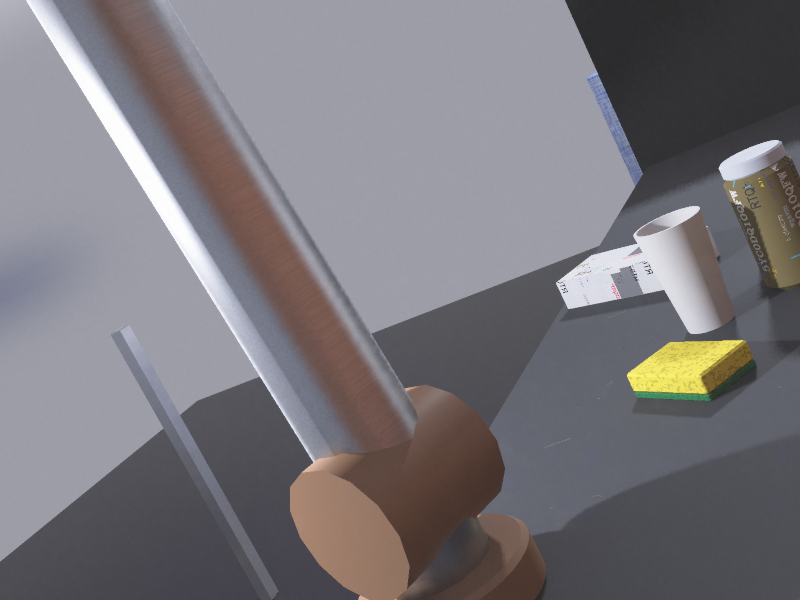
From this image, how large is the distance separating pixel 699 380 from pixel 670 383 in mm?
36

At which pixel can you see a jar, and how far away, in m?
(767,209), 0.937 m

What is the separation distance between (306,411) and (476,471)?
120mm

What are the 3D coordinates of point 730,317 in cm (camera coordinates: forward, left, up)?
(96.2, -31.9, -1.7)

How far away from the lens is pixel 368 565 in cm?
63.5

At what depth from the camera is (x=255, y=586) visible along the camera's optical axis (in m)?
3.173

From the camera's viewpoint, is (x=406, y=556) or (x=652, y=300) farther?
(x=652, y=300)

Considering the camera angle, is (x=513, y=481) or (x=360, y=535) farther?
(x=513, y=481)

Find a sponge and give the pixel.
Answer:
[692,370]

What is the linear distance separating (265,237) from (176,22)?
5.83 inches

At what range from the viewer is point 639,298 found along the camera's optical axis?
1.173 m

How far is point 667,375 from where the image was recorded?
83.9cm

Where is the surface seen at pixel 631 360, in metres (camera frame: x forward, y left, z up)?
(0.988, -0.230, -0.060)

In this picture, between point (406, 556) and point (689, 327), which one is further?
point (689, 327)

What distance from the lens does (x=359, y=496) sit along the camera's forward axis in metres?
0.606

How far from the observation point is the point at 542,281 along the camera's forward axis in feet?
18.176

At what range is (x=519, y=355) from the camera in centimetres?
441.3

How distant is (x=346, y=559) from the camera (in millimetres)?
648

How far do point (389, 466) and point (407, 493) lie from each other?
2.0 centimetres
